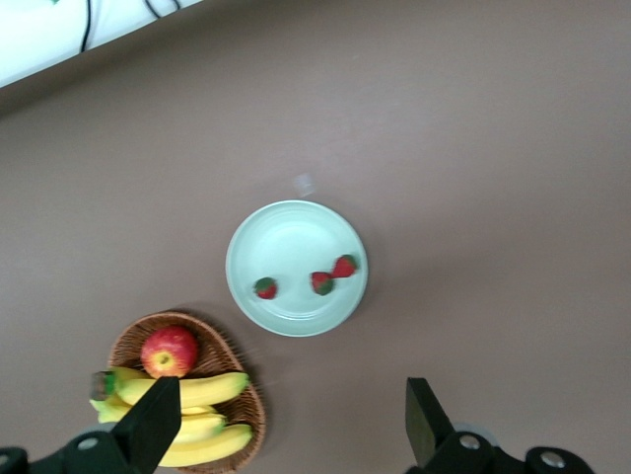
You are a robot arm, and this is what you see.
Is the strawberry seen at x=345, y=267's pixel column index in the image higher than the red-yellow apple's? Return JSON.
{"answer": "yes"}

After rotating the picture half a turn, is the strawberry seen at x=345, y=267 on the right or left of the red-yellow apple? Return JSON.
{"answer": "left"}

